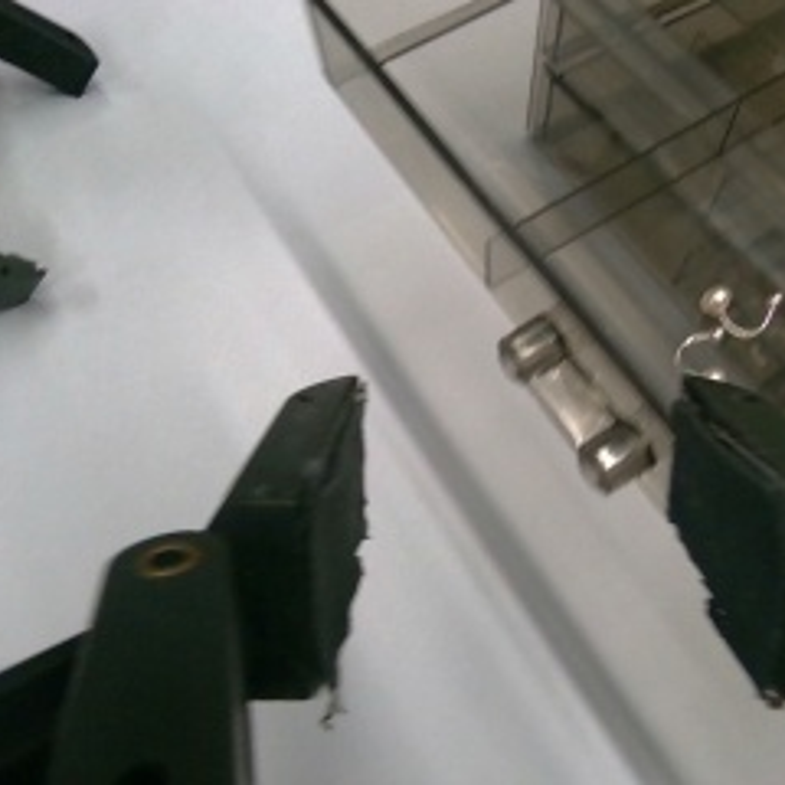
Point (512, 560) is 0 cm above the tabletop.
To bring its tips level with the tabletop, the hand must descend 10 cm.
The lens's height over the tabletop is 20 cm.
